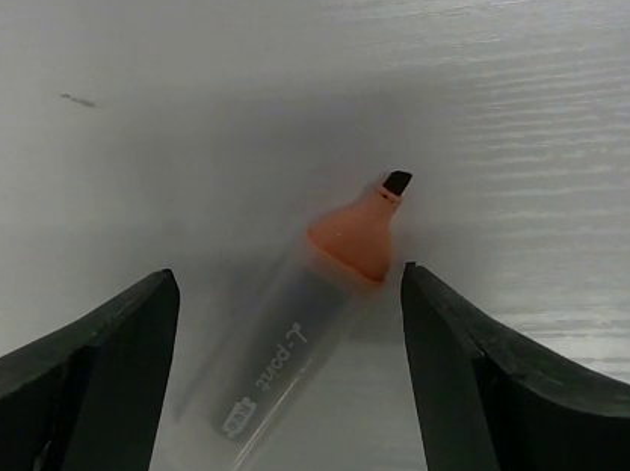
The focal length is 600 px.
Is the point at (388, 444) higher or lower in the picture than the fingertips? Lower.
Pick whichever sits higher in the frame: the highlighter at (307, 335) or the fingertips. The fingertips.
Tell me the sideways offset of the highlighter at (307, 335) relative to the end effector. 0.5 cm right.
